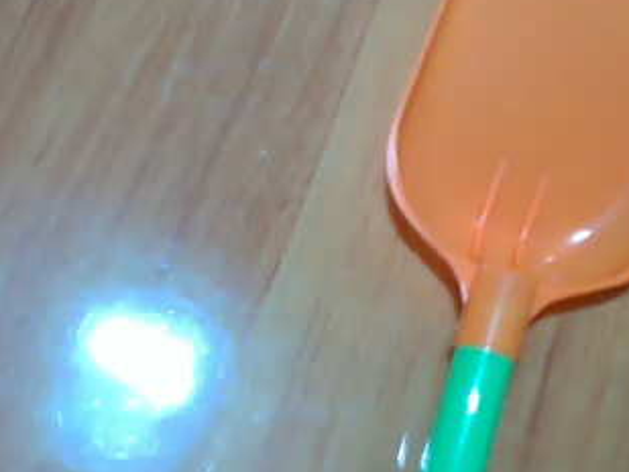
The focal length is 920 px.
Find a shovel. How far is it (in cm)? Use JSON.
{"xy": [550, 135], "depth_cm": 31.7}
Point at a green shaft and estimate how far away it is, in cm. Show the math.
Position in the image: (459, 450)
Edges: (429, 448), (488, 464)
Apparent span = √((488 − 429)² + (464 − 448)²) = 61 px
True span ≈ 1.9 cm
Depth = focal length × true span / apparent span = 920 × 1.9 / 61 = 28.7 cm
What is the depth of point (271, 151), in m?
0.333
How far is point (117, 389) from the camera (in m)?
0.317
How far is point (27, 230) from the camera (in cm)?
32.5
